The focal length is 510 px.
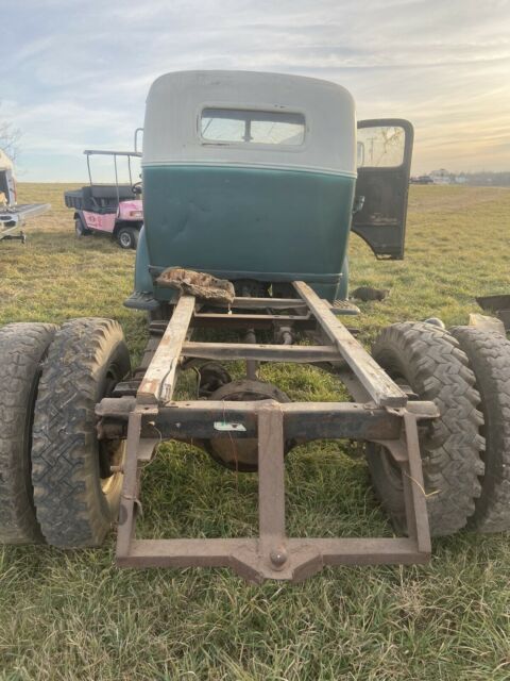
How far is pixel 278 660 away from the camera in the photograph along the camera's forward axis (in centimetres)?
189

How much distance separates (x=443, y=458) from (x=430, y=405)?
31 cm

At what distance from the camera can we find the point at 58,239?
553 inches

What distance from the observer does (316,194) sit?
4.02 m

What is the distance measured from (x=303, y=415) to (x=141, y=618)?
3.44 feet

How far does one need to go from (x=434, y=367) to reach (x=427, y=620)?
1.11 m

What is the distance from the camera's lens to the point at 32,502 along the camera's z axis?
2342mm

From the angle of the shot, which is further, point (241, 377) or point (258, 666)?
point (241, 377)

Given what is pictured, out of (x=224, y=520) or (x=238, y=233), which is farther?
(x=238, y=233)

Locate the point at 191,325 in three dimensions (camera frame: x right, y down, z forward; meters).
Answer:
(-0.45, -0.11, 3.62)

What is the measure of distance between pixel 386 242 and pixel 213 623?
417cm

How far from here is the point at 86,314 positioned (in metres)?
6.80

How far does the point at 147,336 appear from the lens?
5730 millimetres

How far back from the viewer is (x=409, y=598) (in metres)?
2.18

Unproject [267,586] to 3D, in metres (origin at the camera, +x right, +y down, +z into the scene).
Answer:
(0.05, 1.07, 2.23)

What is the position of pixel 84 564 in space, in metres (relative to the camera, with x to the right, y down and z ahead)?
(-0.78, 1.03, 2.34)

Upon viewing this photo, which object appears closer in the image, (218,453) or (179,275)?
(218,453)

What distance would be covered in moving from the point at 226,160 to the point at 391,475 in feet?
8.49

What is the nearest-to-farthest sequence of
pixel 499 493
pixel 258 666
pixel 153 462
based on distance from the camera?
pixel 258 666
pixel 499 493
pixel 153 462

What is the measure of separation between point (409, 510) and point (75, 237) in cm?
1415

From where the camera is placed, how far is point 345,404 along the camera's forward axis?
2164mm

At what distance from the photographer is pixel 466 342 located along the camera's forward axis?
2.79m

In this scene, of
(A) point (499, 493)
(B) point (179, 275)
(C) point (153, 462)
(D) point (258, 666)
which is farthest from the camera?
(B) point (179, 275)
